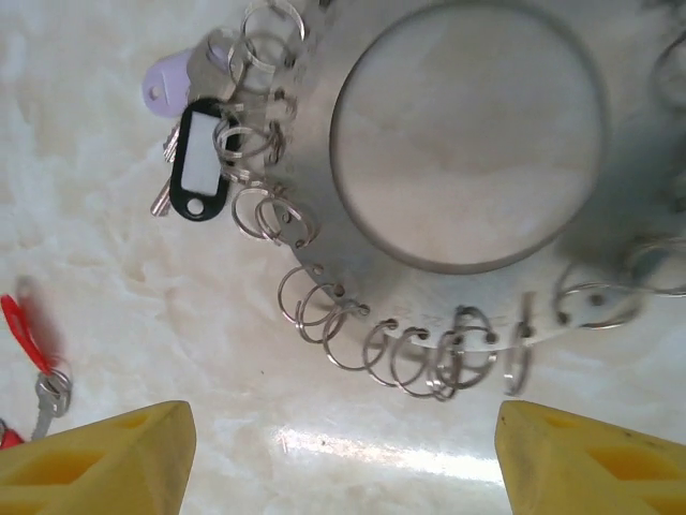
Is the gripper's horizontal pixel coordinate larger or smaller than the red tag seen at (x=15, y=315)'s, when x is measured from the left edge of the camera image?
larger
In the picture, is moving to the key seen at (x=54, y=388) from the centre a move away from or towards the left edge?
towards
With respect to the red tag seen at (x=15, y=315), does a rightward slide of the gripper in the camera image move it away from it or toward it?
away from it
